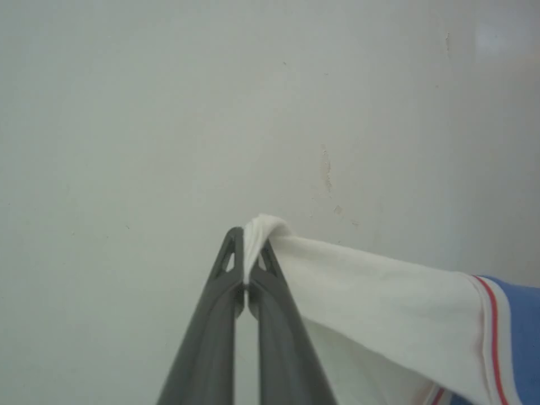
Q: Please tell me the depth of the surface at (164, 280) as seen from the camera. Report lengths in m.
A: Roughly 0.450 m.
Q: How far from the surface at (196, 194) is the surface at (164, 280) in m?
A: Roughly 0.149 m.
Q: Can you tell how far the surface at (97, 334) is from the camera in m?
A: Roughly 0.426 m.
